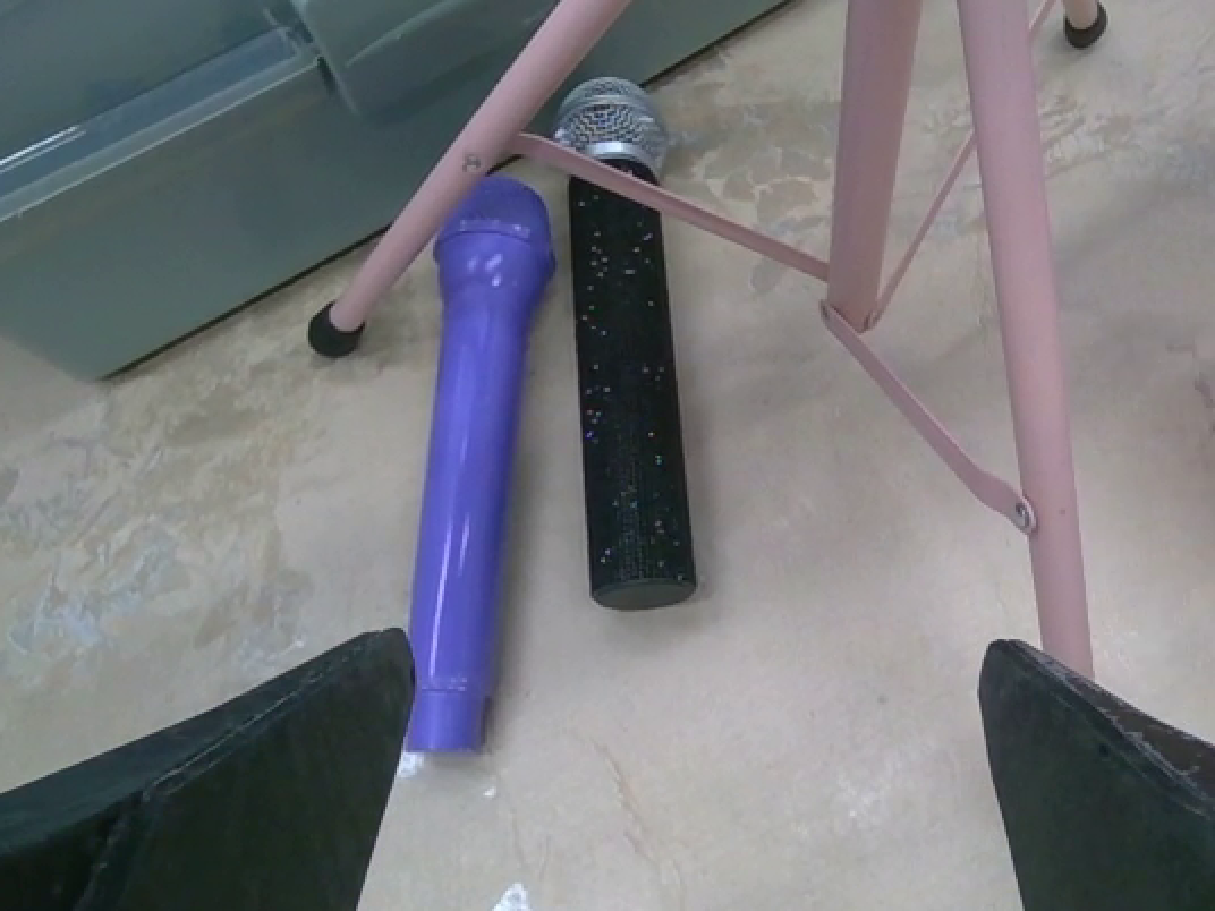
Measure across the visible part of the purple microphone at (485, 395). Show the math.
Physical size ≈ 23.0 cm
Edges: (463, 749), (499, 177)
Size in pixels = √((499 - 463)² + (749 - 177)²) = 573 px
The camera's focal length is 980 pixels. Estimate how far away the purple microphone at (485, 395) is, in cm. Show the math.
Distance = focal length · physical size / size in pixels = 980 · 23.0 / 573 = 39.3 cm
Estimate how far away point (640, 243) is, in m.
0.40
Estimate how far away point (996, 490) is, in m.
0.27
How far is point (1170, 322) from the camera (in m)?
0.42
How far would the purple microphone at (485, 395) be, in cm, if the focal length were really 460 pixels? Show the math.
Distance = focal length · physical size / size in pixels = 460 · 23.0 / 573 = 18.5 cm
